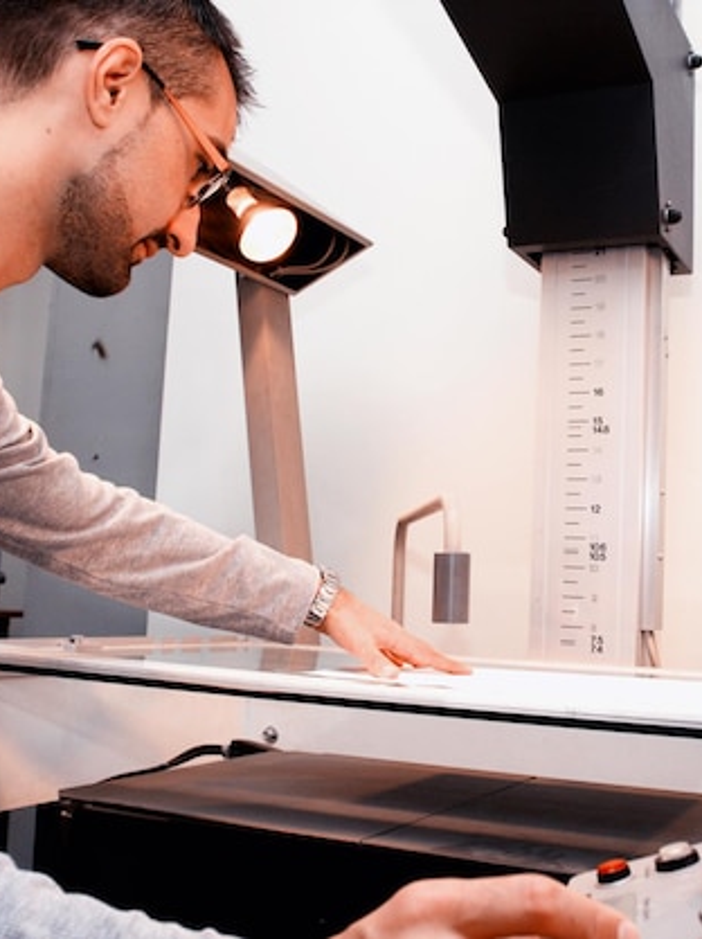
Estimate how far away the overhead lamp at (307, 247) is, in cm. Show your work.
Endpoints: (233, 164), (370, 247)
Physical size ≈ 23.4 cm
Size in the image = √((370 − 233)² + (247 − 164)²) = 160 px
Focal length ≈ 980 px
Depth = focal length × physical size / size in the image = 980 × 23.4 / 160 = 143.3 cm
